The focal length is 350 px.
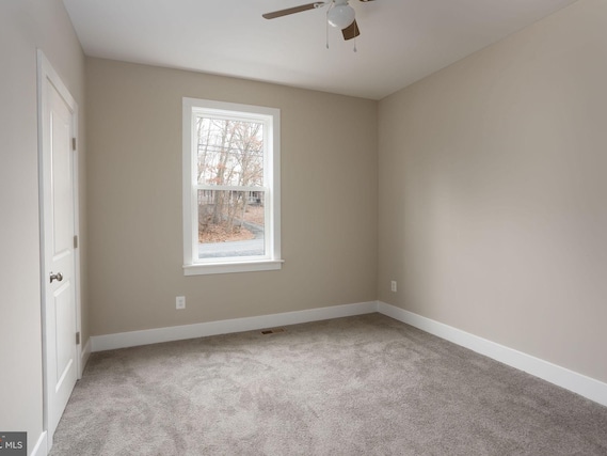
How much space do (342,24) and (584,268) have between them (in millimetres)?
2285

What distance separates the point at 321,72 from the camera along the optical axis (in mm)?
3539

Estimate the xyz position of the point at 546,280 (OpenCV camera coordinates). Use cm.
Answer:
(182, 39, 267)

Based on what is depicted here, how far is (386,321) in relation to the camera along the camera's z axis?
159 inches

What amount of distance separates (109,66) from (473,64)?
10.9ft

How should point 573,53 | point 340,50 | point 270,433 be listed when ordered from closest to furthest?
point 270,433 → point 573,53 → point 340,50

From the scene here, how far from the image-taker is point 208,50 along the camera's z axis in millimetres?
3043

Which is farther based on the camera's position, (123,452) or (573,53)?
(573,53)

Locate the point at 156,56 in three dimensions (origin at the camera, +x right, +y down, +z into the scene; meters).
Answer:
(-1.33, -1.55, 3.12)

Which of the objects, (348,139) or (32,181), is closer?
(32,181)

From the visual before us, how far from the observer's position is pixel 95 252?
3.16m

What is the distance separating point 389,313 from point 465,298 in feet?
3.67

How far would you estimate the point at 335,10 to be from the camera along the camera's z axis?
2.12 meters

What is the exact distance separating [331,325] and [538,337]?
6.33 feet

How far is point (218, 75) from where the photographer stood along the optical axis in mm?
3576

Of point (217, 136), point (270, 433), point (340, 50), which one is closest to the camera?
point (270, 433)

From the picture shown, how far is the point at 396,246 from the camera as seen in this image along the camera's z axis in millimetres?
4187

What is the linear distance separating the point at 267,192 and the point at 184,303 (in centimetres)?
147

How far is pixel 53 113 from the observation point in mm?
2084

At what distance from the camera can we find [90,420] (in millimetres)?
2091

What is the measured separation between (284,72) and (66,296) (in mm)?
2744

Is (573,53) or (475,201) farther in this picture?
(475,201)

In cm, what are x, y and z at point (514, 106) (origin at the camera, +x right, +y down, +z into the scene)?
(169, -98, 286)
